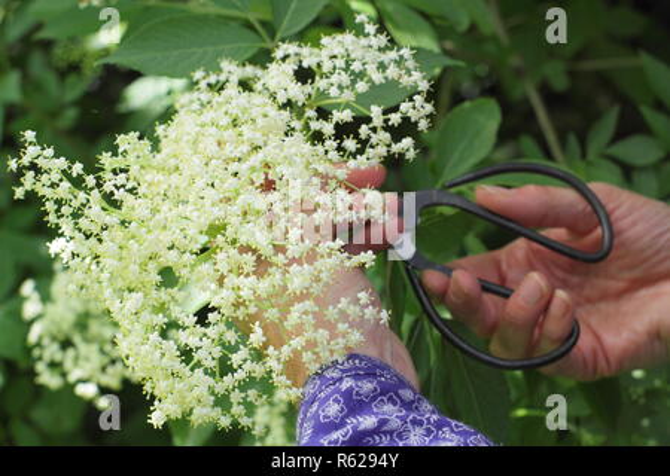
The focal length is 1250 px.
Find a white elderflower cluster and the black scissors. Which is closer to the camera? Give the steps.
White elderflower cluster: pixel (233, 223), depth ≈ 54.5 cm
Black scissors: pixel (514, 228), depth ≈ 65.1 cm
Compare the depths: 54.5 < 65.1
Answer: white elderflower cluster
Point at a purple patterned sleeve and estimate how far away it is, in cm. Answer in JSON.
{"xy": [374, 409], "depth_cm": 55.3}
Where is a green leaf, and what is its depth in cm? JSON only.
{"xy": [185, 45], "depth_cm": 62.4}
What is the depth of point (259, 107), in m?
0.564
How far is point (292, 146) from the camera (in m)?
0.553
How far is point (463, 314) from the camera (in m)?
0.698
